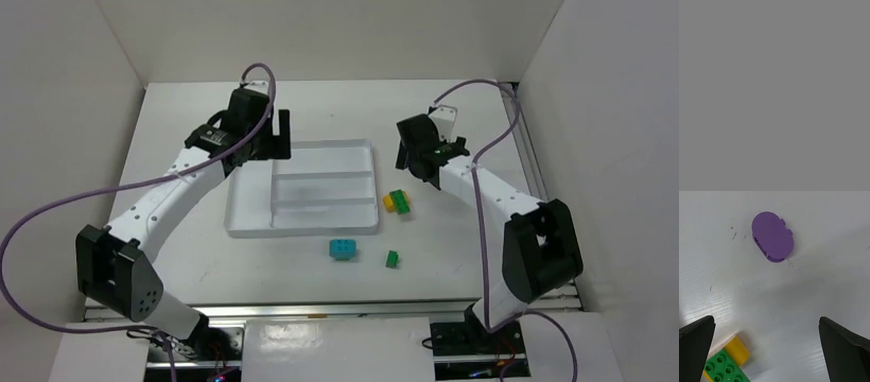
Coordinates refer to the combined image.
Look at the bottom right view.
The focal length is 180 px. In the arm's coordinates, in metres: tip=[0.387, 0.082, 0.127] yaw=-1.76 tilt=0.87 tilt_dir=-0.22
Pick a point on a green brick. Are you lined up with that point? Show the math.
Green brick: pixel (729, 378)
Going straight down, the gripper lands at: (766, 310)
Offset right in the image ≈ -0.042 m
Offset up in the image ≈ -0.076 m
Image right, in the arm's axes = (cos(yaw), sin(yaw)) = (cos(-1.76), sin(-1.76)) = (-0.188, -0.982)
Image up, in the arm's axes = (-sin(yaw), cos(yaw)) = (0.982, -0.188)
Move = offset right × image right + offset up × image up = -0.042 × (-0.188, -0.982) + (-0.076) × (0.982, -0.188) = (-0.067, 0.056) m
Target = tip + move = (0.387, 0.082) + (-0.067, 0.056) = (0.320, 0.138) m
Distance to move = √((-0.067)² + 0.056²) = 0.087 m
Lined up (within 0.02 m)? 0.087 ≥ 0.02, so no
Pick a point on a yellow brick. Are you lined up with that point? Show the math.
Yellow brick: pixel (736, 350)
Going straight down, the gripper lands at: (766, 310)
Offset right in the image ≈ -0.036 m
Offset up in the image ≈ -0.047 m
Image right, in the arm's axes = (cos(yaw), sin(yaw)) = (cos(-1.76), sin(-1.76)) = (-0.188, -0.982)
Image up, in the arm's axes = (-sin(yaw), cos(yaw)) = (0.982, -0.188)
Move = offset right × image right + offset up × image up = -0.036 × (-0.188, -0.982) + (-0.047) × (0.982, -0.188) = (-0.039, 0.044) m
Target = tip + move = (0.387, 0.082) + (-0.039, 0.044) = (0.348, 0.126) m
Distance to move = √((-0.039)² + 0.044²) = 0.059 m
Lined up (within 0.02 m)? 0.059 ≥ 0.02, so no
